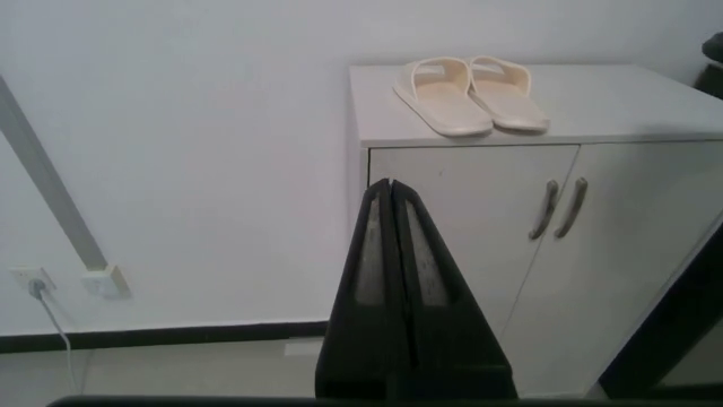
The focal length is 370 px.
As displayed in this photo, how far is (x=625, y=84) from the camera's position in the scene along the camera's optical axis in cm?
54.3

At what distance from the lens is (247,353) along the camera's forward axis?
0.887 metres

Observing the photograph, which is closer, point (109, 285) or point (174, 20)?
point (174, 20)

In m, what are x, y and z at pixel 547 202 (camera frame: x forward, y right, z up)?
(0.419, 0.216, 0.006)

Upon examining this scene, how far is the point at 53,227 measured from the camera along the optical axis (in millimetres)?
677

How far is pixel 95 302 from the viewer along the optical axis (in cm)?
80.0

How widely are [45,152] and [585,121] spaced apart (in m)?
0.794

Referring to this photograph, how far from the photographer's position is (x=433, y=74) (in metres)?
0.431

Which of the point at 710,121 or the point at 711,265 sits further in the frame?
the point at 711,265

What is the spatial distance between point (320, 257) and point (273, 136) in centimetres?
28.5

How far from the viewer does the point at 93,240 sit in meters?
0.704

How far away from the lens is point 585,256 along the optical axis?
0.487 metres

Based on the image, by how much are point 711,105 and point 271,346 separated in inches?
36.66

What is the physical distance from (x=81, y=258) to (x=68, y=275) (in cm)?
8.4

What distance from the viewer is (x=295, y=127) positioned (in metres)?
0.612

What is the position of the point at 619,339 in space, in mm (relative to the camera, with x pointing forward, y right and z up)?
(624, 449, -227)

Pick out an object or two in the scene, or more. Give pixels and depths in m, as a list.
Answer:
- cabinet [453,215]: 0.420 m

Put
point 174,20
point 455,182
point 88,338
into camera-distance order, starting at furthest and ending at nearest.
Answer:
point 88,338 > point 174,20 > point 455,182
